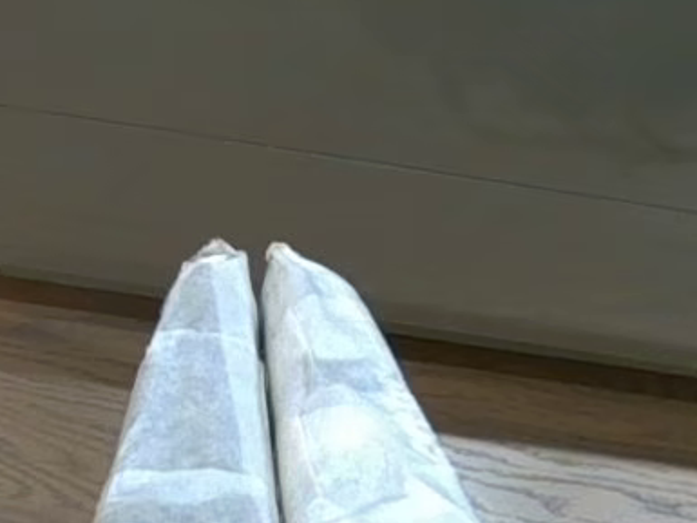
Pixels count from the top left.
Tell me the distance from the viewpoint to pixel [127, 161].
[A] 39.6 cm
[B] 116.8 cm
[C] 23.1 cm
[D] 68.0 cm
D
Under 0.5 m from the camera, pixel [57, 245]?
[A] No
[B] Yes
A
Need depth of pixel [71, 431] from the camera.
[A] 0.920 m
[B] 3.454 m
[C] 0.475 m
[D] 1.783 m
A
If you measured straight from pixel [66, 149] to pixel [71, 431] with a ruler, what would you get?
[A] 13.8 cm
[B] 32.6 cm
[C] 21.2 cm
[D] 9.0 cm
B
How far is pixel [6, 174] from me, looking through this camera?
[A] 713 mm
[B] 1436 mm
A
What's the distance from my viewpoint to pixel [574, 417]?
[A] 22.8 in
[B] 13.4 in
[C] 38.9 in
C
